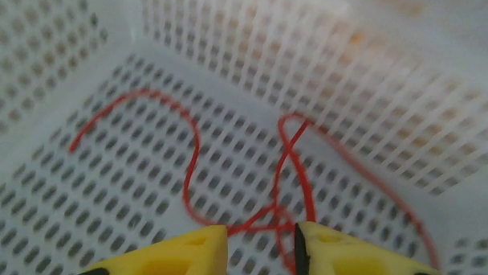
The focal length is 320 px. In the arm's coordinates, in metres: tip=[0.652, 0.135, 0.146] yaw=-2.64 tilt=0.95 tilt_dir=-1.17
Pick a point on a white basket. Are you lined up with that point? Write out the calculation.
White basket: at (185, 13)
Spot straight below the gripper: (236, 265)
Error right in the image ≈ -0.041 m
Error up in the image ≈ 0.154 m
Image right, in the arm's axes = (cos(yaw), sin(yaw)) = (cos(-2.64), sin(-2.64)) = (-0.877, -0.481)
Image up, in the arm's axes = (-sin(yaw), cos(yaw)) = (0.481, -0.877)
Move = error right * image right + error up * image up = -0.041 * (-0.877, -0.481) + 0.154 * (0.481, -0.877) = (0.110, -0.115) m
Target = tip + move = (0.652, 0.135) + (0.110, -0.115) = (0.762, 0.020) m
Distance to move = sqrt(0.110^2 + (-0.115)^2) = 0.159 m
Lined up (within 0.02 m)? 0.159 >= 0.02, so no
